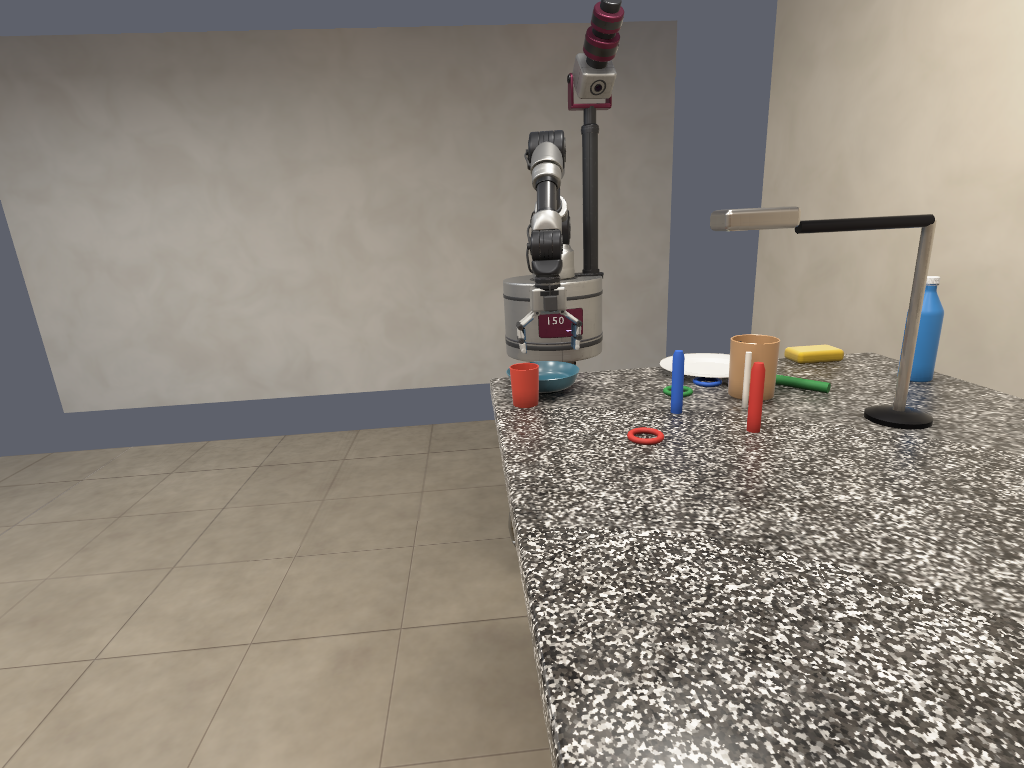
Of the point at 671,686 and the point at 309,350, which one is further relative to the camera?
the point at 309,350

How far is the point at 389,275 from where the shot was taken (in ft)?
14.279

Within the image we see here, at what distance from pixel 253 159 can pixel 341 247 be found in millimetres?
867

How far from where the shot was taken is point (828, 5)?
2202 mm

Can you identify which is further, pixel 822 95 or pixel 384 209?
pixel 384 209

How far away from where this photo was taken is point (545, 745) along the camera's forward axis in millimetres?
1413

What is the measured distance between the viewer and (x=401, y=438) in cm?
353.8

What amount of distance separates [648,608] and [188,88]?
473.7cm

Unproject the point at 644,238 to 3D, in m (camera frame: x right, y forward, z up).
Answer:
(1.089, 4.447, 1.196)

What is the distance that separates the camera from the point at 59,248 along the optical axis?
4.088 m

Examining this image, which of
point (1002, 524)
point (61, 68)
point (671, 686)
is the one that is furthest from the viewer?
point (61, 68)

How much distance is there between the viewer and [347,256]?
168.66 inches

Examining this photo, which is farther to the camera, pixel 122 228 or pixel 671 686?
pixel 122 228

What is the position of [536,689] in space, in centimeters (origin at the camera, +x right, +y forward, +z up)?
(7.2, 158.4, -89.4)

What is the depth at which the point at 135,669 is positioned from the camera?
1.732m

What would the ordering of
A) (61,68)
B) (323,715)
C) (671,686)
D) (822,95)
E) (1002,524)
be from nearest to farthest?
(671,686) < (1002,524) < (323,715) < (822,95) < (61,68)

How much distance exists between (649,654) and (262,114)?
4.542 m

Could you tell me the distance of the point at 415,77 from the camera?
397.6cm

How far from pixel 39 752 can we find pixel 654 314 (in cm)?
433.8

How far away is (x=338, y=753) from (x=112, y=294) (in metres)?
4.196

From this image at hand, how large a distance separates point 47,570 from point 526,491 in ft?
8.308

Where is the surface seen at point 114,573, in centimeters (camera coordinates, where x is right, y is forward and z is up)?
(-164.7, 224.2, -78.5)

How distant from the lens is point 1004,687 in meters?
0.462
